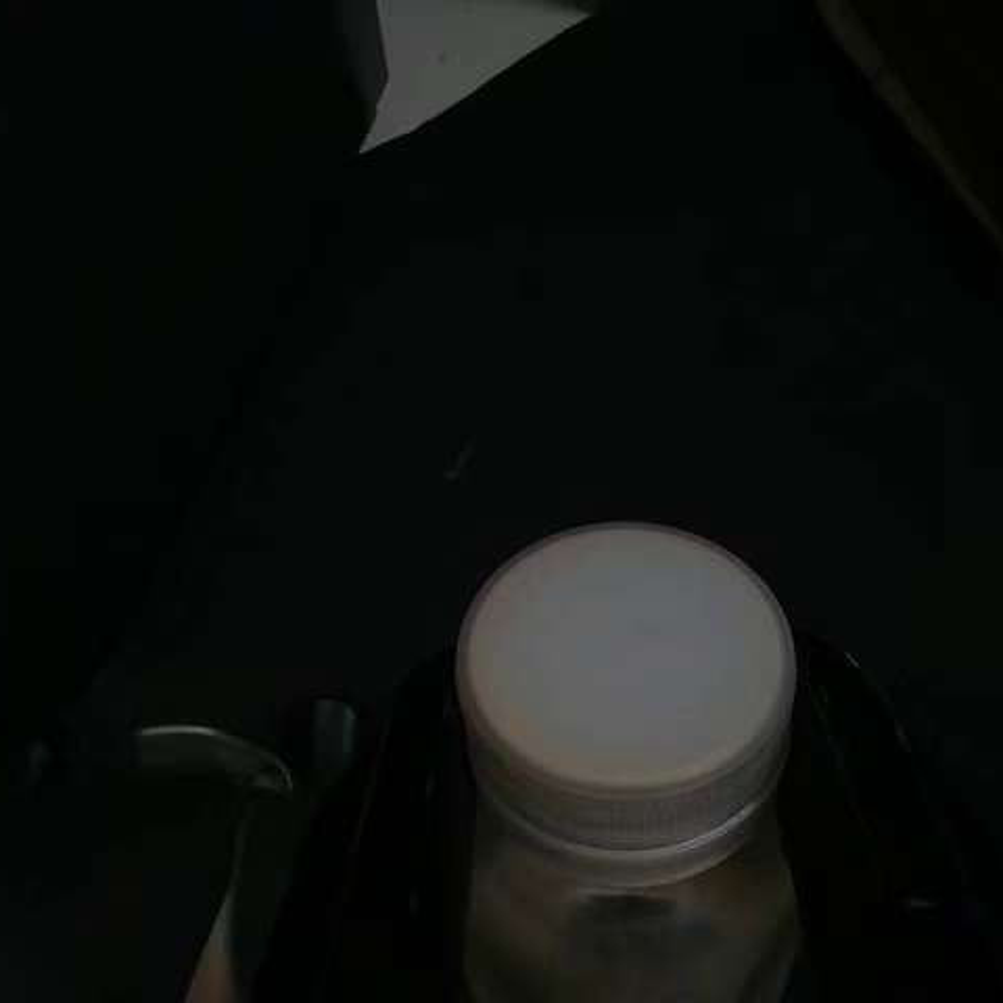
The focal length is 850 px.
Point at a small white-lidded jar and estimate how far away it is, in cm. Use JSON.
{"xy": [623, 678], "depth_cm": 8.2}
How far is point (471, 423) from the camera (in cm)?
64.1
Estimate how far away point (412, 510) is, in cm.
63.1
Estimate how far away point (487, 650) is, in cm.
8.5
